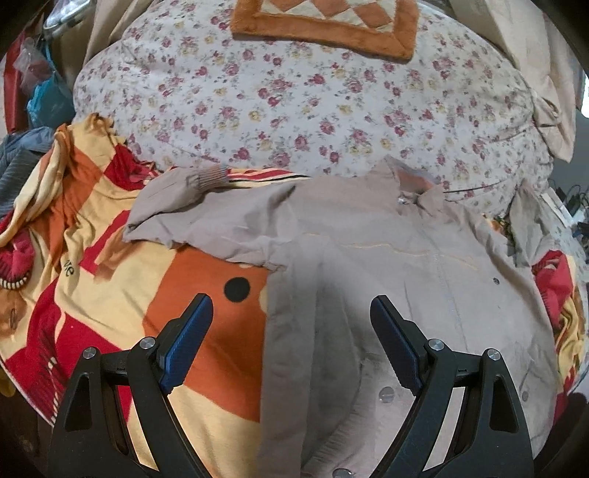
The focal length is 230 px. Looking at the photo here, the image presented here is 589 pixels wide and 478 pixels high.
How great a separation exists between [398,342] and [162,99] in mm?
567

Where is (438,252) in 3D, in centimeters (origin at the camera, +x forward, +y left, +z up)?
(27.6, -21.1, -1.6)

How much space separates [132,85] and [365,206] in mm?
611

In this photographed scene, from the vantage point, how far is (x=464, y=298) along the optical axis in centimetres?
22.0

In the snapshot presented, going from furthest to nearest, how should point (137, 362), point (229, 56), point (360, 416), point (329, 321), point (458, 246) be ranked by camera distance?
point (229, 56), point (458, 246), point (329, 321), point (360, 416), point (137, 362)

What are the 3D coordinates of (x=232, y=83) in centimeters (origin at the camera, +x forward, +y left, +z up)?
(37.1, 12.1, 32.2)

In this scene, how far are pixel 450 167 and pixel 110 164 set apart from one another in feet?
2.336

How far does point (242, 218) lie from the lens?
246 millimetres

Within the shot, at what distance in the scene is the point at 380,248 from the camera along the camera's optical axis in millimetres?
267

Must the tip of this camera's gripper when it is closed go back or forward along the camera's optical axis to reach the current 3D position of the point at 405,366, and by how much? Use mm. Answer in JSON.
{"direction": "back", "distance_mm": 61}

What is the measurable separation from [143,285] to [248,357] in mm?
139

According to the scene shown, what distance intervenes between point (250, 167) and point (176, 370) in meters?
0.396

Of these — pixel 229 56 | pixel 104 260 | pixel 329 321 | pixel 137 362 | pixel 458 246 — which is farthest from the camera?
pixel 229 56

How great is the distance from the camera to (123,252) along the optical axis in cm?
24.0

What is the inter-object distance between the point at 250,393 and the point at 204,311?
0.103m

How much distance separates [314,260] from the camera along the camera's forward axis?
0.232 m

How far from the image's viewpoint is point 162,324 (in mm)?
181

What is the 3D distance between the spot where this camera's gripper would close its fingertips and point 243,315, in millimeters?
91

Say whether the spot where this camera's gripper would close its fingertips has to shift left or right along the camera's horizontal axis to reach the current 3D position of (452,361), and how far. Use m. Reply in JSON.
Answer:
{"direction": "right", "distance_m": 0.056}

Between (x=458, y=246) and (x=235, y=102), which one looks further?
(x=235, y=102)

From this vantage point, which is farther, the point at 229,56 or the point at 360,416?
the point at 229,56

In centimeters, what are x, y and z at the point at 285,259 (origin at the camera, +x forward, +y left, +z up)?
(22.6, 0.6, -1.9)

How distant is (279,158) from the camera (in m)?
0.402

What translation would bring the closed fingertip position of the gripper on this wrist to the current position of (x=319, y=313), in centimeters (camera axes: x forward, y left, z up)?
(6.3, -2.5, -2.9)

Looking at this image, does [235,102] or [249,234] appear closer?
[249,234]

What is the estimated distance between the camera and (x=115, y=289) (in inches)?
7.36

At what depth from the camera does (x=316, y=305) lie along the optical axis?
0.653 feet
